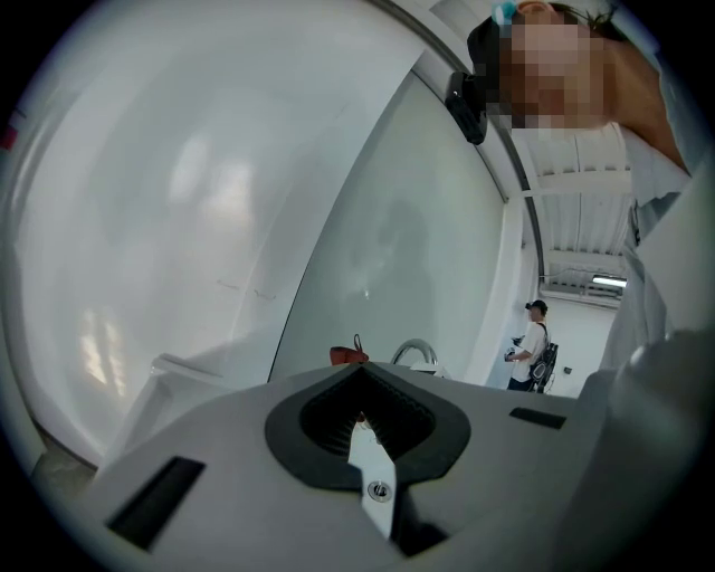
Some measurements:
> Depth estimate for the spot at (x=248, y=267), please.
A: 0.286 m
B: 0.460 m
A
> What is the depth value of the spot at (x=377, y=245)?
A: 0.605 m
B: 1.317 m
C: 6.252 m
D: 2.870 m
A
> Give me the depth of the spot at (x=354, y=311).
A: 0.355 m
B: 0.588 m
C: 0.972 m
B
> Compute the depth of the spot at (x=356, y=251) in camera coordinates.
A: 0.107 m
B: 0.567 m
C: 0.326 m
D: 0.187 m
B
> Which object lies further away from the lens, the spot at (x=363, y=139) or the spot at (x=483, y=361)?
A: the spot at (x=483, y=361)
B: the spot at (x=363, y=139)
A
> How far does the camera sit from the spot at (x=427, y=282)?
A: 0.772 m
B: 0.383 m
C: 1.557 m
A
